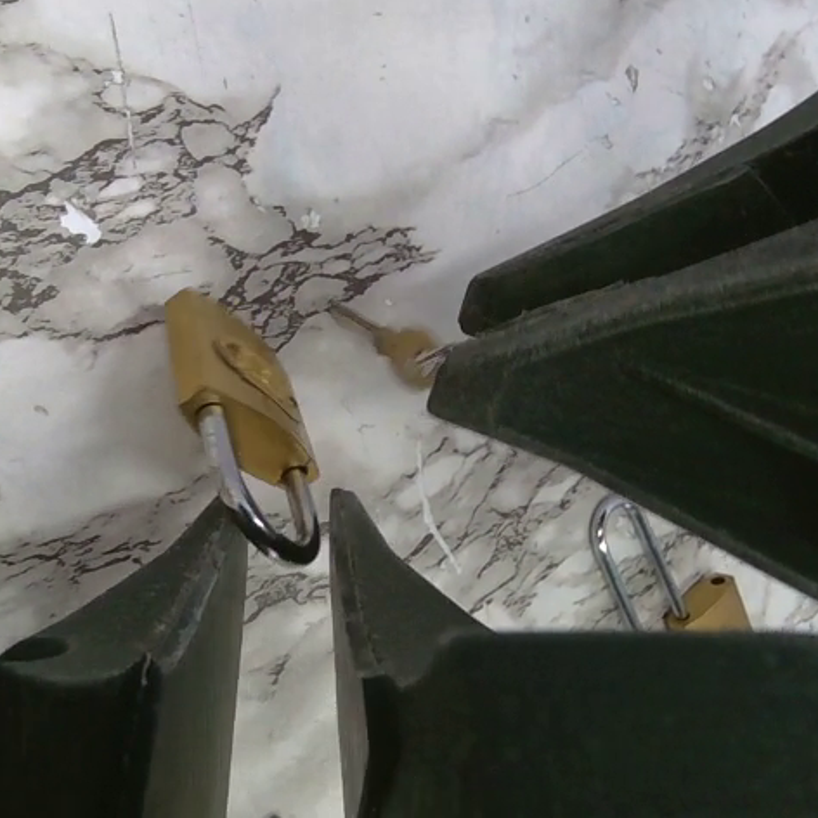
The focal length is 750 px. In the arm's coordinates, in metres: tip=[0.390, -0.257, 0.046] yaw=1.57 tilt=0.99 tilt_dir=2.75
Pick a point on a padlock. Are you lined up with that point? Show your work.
Padlock: at (233, 385)
Spot straight below the gripper: (287, 505)
Offset right in the picture: about -0.010 m
Offset up in the picture: about 0.024 m
Picture right, in the arm's axes = (cos(yaw), sin(yaw)) = (cos(1.57), sin(1.57)) = (0.001, 1.000)
Picture up, in the arm's axes = (-sin(yaw), cos(yaw)) = (-1.000, 0.001)
Move = offset right * picture right + offset up * picture up = -0.010 * (0.001, 1.000) + 0.024 * (-1.000, 0.001) = (-0.024, -0.010) m
Target = tip + move = (0.390, -0.257) + (-0.024, -0.010) = (0.366, -0.267) m
Distance to move = sqrt((-0.024)^2 + (-0.010)^2) = 0.026 m
Lined up (within 0.02 m)? 0.026 >= 0.02, so no
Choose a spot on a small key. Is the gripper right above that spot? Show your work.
Small key: at (406, 342)
Spot straight below the gripper: (287, 505)
Offset right in the picture: about 0.050 m
Offset up in the picture: about 0.037 m
Picture right, in the arm's axes = (cos(yaw), sin(yaw)) = (cos(1.57), sin(1.57)) = (0.001, 1.000)
Picture up, in the arm's axes = (-sin(yaw), cos(yaw)) = (-1.000, 0.001)
Move = offset right * picture right + offset up * picture up = 0.050 * (0.001, 1.000) + 0.037 * (-1.000, 0.001) = (-0.037, 0.050) m
Target = tip + move = (0.390, -0.257) + (-0.037, 0.050) = (0.353, -0.207) m
Distance to move = sqrt((-0.037)^2 + 0.050^2) = 0.062 m
Lined up (within 0.02 m)? 0.062 >= 0.02, so no
